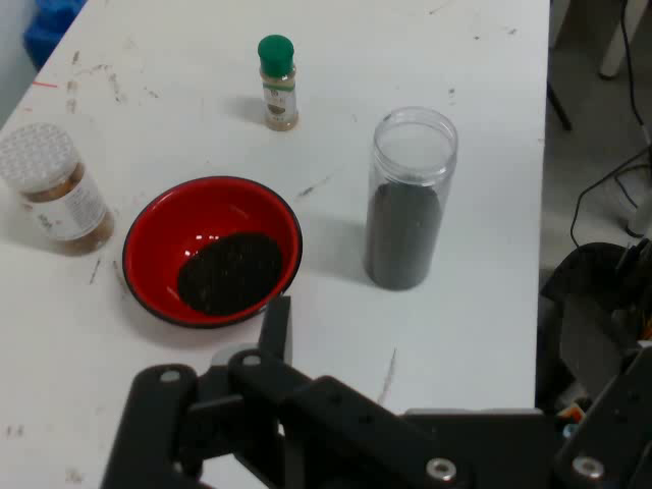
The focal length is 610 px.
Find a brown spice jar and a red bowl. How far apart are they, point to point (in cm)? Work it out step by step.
Brown spice jar: pixel (57, 195), depth ≈ 53.0 cm
Red bowl: pixel (212, 249), depth ≈ 59.4 cm
Gap in the image plane ≈ 12.8 cm
Depth gap = 59.4 − 53.0 = 6.4 cm
Straight-line distance = √(gap in the image plane² + depth gap²) = √(12.8² + 6.4²) = 14.3 cm
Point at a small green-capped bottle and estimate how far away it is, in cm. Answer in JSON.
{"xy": [278, 84], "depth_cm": 63.3}
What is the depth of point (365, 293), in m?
0.58
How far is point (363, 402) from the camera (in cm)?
11.2
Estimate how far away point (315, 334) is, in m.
0.56
